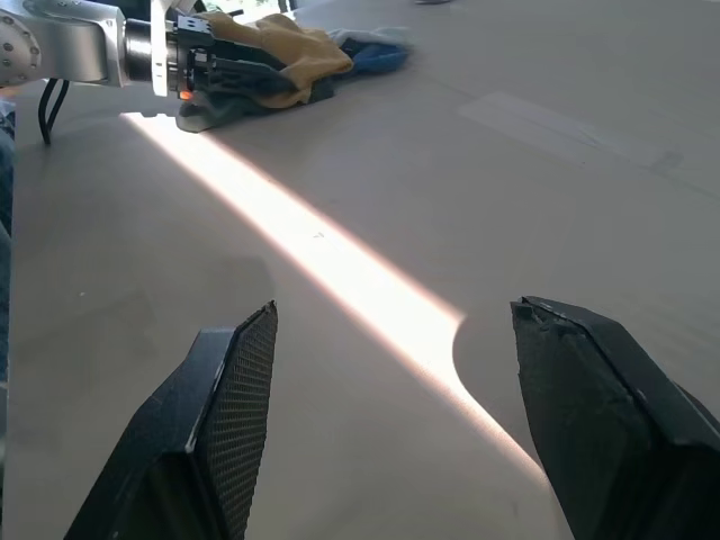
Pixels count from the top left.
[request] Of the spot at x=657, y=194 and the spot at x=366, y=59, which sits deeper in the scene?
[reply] spot at x=366, y=59
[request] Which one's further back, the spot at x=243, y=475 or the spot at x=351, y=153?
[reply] spot at x=351, y=153
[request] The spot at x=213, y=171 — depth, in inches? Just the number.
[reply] 14.0
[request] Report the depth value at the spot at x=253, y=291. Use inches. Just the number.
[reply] 9.5
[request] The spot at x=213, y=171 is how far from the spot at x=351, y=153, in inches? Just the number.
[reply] 4.4
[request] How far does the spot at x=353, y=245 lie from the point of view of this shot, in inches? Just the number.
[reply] 10.2
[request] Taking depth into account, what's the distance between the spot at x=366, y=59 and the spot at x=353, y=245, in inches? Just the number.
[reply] 11.0
